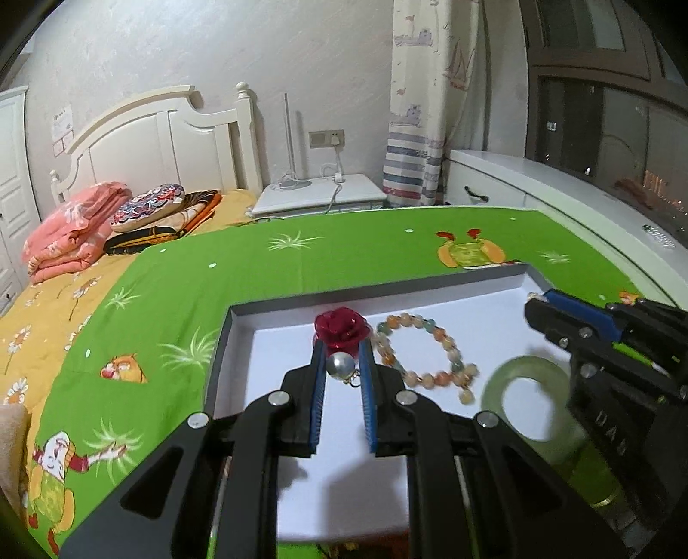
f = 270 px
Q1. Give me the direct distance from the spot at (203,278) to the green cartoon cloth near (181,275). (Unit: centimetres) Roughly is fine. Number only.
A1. 4

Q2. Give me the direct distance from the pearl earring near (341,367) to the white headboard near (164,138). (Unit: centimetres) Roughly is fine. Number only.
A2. 148

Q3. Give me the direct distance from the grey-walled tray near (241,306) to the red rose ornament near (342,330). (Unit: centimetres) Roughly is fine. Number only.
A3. 8

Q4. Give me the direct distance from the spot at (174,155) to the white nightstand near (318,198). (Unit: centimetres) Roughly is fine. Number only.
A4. 85

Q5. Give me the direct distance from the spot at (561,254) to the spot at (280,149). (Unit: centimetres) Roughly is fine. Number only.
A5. 126

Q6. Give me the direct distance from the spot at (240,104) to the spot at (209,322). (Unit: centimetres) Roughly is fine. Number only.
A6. 120

